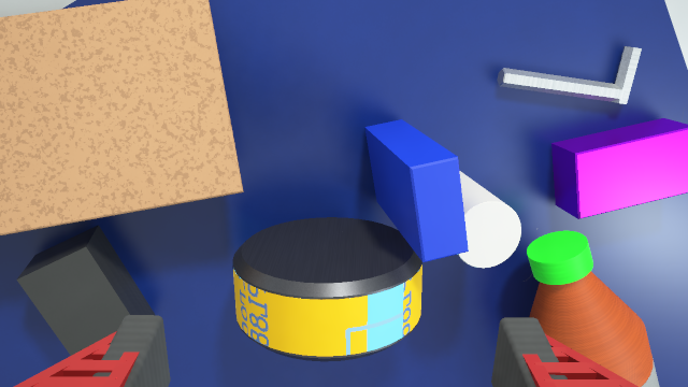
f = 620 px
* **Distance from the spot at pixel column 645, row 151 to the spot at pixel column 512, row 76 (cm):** 8
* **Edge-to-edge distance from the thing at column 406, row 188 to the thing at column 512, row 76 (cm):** 5
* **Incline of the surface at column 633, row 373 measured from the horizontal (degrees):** 16
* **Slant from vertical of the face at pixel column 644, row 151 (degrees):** 90
